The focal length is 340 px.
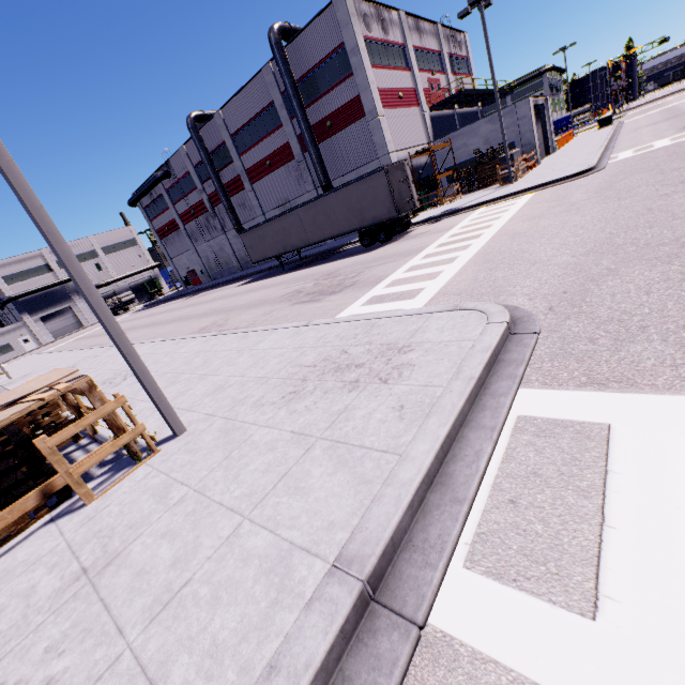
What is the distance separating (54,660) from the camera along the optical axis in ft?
9.48

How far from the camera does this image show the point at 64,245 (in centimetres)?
490

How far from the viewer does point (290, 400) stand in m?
5.67

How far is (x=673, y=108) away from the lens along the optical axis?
32.7m

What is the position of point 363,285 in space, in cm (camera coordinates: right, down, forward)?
(77, -212, 1266)

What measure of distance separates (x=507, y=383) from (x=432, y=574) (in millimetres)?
2559

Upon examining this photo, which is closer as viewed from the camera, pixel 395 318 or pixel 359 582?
pixel 359 582

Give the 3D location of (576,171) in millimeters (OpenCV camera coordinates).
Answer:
(11533, -8419, 16891)

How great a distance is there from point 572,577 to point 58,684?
3963 mm

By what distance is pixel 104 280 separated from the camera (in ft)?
220

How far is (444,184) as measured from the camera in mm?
32406

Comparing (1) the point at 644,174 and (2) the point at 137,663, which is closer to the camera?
(2) the point at 137,663

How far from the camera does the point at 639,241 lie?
7094 millimetres

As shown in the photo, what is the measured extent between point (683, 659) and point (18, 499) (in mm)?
7238

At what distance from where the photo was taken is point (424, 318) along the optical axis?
6.82 m

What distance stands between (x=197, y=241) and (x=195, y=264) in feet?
14.4

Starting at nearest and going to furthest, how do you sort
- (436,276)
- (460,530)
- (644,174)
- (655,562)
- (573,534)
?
(655,562)
(573,534)
(460,530)
(436,276)
(644,174)

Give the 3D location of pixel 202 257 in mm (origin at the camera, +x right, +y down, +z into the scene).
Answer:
(-19346, -11785, 47438)

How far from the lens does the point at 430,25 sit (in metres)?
32.4

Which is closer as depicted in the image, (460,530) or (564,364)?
(460,530)

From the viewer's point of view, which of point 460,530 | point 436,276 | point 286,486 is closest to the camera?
point 460,530

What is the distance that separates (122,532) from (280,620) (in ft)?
8.98

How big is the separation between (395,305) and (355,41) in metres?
24.2
